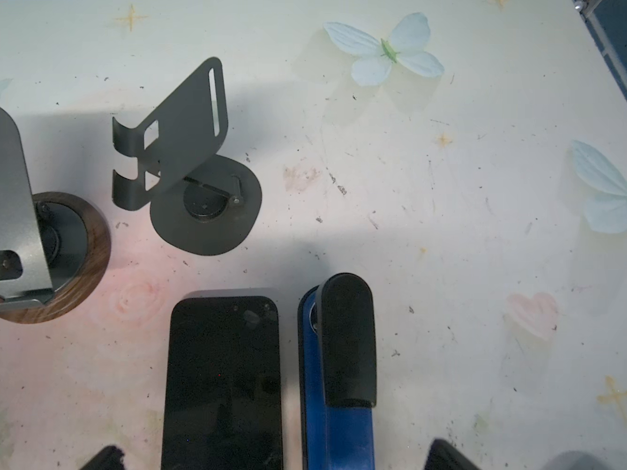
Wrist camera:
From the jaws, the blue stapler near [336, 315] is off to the right as seen in the photo.
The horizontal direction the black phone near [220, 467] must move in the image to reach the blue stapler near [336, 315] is right.
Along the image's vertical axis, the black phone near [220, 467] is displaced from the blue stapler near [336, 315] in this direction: down.
